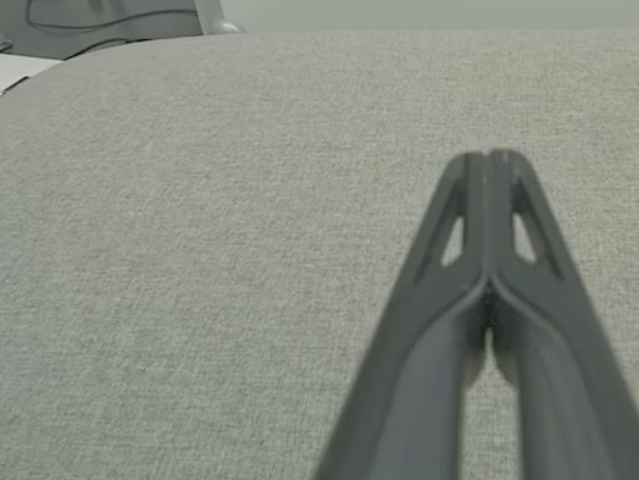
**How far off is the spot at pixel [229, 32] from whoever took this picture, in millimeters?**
771

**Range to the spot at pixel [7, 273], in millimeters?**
337

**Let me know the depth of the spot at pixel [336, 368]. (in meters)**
0.260

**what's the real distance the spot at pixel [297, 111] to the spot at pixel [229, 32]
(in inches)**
16.6

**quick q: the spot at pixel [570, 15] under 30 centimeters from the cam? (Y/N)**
N

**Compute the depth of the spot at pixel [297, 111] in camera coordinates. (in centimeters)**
38.8

